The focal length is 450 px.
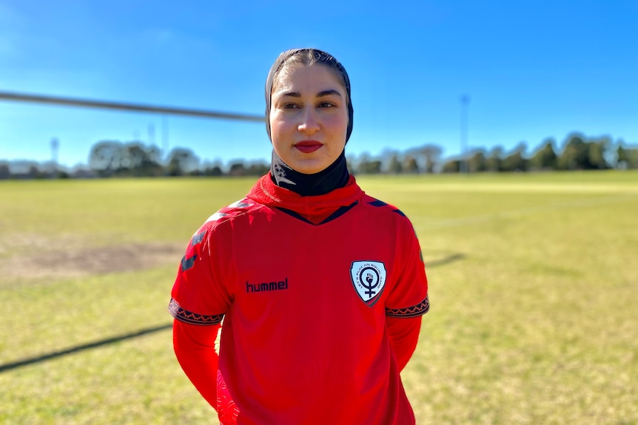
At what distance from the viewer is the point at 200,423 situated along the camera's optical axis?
101 inches

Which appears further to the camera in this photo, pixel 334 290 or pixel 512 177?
pixel 512 177

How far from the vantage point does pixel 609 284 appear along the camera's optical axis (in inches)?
217

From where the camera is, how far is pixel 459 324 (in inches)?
164

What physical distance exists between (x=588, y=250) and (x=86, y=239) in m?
9.70

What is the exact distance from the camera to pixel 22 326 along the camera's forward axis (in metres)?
4.11

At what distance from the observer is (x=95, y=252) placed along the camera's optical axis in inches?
314

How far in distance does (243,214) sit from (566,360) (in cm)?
317

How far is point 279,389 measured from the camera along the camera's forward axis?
1.18 m

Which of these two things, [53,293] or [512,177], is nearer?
[53,293]

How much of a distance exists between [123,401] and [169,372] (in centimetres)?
46

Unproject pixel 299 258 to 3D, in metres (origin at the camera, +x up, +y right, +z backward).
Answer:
(-0.12, -0.05, -1.15)

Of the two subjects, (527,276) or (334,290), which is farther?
(527,276)

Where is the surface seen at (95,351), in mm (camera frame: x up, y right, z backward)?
(-1096, -1758, -3539)

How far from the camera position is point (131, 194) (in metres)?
29.5

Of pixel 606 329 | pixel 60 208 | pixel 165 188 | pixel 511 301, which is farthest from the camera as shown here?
pixel 165 188

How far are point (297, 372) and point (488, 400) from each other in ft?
6.90

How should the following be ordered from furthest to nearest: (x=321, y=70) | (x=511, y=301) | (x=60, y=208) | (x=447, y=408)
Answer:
(x=60, y=208) > (x=511, y=301) > (x=447, y=408) > (x=321, y=70)

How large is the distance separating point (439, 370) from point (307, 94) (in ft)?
8.87

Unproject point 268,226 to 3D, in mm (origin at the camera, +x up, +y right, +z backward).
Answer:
(-37, -133, -1177)

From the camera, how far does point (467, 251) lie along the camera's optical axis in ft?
25.9

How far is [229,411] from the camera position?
1.20m

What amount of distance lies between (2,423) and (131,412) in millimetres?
684
